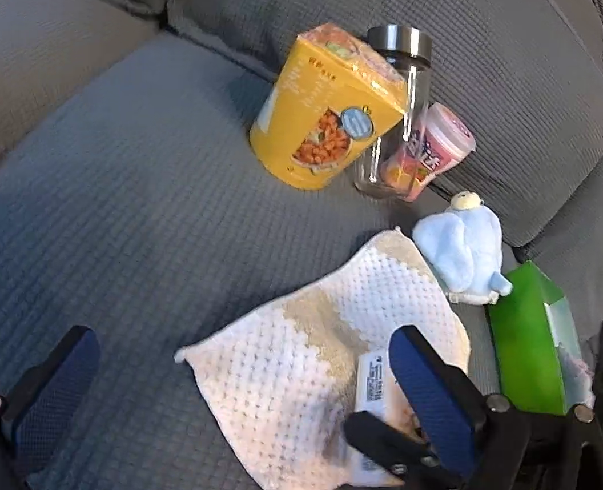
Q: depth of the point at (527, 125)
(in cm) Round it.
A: Roughly 38 cm from the viewpoint.
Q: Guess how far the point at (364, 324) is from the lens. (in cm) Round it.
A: The depth is 24 cm.
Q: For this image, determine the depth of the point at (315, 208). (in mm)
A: Close to 298 mm.
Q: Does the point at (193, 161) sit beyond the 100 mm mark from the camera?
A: yes
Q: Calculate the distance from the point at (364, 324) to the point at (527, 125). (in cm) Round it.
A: The distance is about 36 cm.
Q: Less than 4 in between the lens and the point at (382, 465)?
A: no
